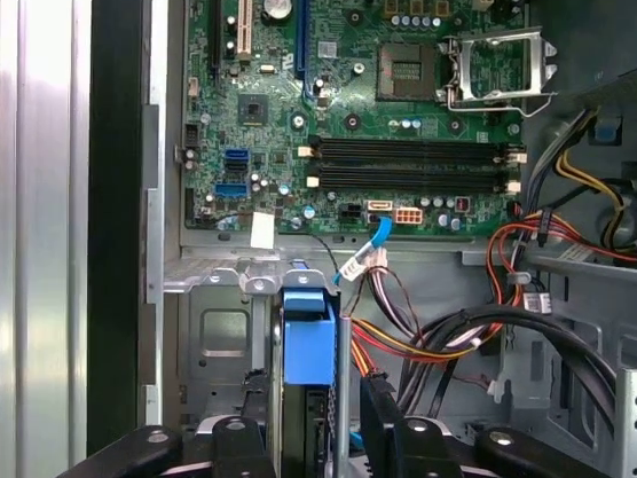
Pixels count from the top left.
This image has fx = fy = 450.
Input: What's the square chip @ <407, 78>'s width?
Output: ~4.1 cm
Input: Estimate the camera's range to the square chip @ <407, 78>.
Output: ~33.2 cm
